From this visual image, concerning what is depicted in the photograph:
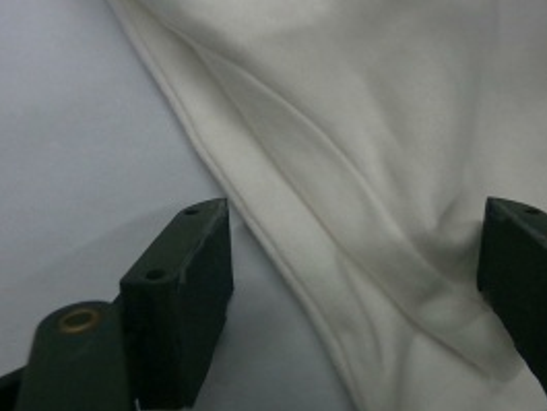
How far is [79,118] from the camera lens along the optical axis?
0.119 m

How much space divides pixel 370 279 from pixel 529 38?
112mm

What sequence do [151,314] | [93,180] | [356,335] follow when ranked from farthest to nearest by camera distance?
[93,180] > [356,335] > [151,314]

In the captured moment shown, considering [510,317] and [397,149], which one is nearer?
[510,317]

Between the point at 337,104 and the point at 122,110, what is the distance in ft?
0.184

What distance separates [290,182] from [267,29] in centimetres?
4.1

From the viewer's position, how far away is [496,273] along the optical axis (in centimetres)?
8.5

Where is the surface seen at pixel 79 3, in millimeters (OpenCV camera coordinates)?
(-55, -58, 132)

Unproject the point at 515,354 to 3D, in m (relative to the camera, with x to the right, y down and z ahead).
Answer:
(0.051, 0.032, 0.090)

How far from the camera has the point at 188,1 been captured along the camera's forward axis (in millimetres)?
109

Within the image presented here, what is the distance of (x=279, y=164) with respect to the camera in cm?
10.5

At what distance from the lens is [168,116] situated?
0.119 meters

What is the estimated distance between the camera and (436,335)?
0.303 feet

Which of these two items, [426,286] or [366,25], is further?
[366,25]

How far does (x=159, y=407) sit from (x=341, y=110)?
0.078 m

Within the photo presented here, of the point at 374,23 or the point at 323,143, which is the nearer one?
the point at 323,143

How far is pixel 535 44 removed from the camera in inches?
5.70

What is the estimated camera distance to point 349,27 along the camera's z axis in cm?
12.5

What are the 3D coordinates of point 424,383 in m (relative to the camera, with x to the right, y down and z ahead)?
(0.031, 0.036, 0.089)

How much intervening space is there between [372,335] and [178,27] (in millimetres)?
85

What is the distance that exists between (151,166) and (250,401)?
0.061m

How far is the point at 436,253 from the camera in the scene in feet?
0.319

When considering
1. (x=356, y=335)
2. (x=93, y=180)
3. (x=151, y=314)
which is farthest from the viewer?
(x=93, y=180)
